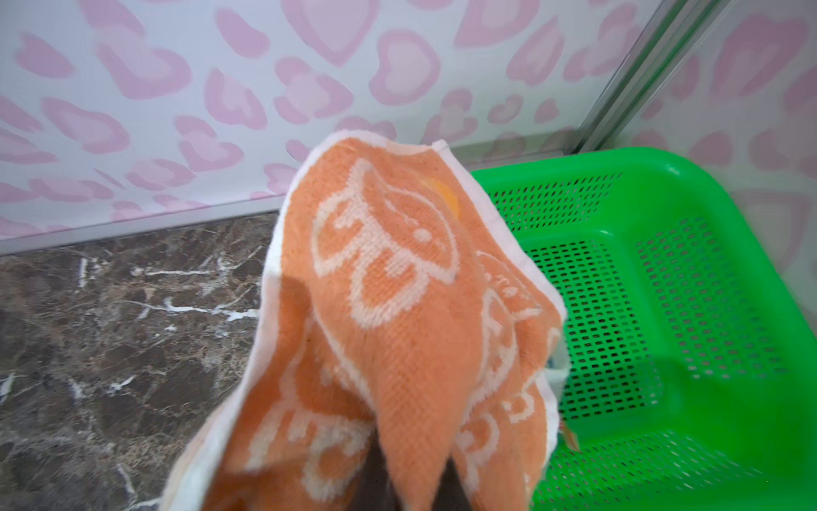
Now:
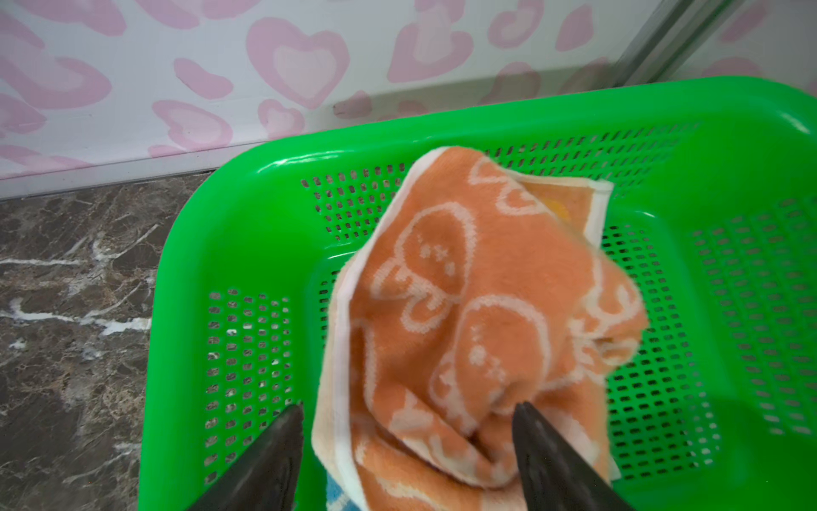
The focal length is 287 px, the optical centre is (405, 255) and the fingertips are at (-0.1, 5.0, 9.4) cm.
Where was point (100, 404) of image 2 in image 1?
[228, 367]
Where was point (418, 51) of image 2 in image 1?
[441, 129]
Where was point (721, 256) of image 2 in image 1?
[653, 258]
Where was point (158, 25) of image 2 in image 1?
[284, 123]
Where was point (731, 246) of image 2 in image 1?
[657, 251]
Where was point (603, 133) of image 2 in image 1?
[562, 181]
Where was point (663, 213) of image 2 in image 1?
[615, 231]
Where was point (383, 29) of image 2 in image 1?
[419, 118]
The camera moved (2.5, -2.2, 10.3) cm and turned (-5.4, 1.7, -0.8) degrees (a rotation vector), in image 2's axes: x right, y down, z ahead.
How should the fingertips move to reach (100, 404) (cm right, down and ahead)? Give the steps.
Same point in image 1: (228, 367)
Lens distortion: small
Without the rotation = (228, 367) rotated by (5.4, -1.7, 0.8) degrees = (220, 336)
Parallax in x = 220 - 100 = 120 px
Pixels from centre = 220 - 405 = -185 px
Depth = (focal length * move right - pixels from centre * move ahead) / parallax = (287 * 2.5 - (-185) * 10.3) / 120 = (717.5 - (-1905.5)) / 120 = 2623 / 120 = 21.9 cm
Right of the camera ≈ -23.5 cm
Down from the camera ≈ 10.7 cm
Offset = (right, down, depth) - fingertips = (-23.5, 10.7, 21.9) - (-0.1, 5.0, 9.4) = (-23.4, 5.7, 12.5) cm
Is that point where the fingertips would close? no
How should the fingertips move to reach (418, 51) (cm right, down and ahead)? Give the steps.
Same point in image 1: (441, 129)
Lens distortion: small
Without the rotation = (441, 129) rotated by (5.4, -1.7, 0.8) degrees = (436, 96)
Parallax in y = 96 - 51 = 45 px
Pixels from centre = 96 - 255 = -159 px
Depth = (focal length * move down - pixels from centre * move ahead) / parallax = (287 * (-2.2) - (-159) * 10.3) / 45 = (-631.4 - (-1637.7)) / 45 = 1006.3 / 45 = 22.4 cm
Right of the camera ≈ 1.0 cm
Down from the camera ≈ -14.9 cm
Offset = (right, down, depth) - fingertips = (1.0, -14.9, 22.4) - (-0.1, 5.0, 9.4) = (1.1, -19.9, 13.0) cm
Is that point where the fingertips would close? no
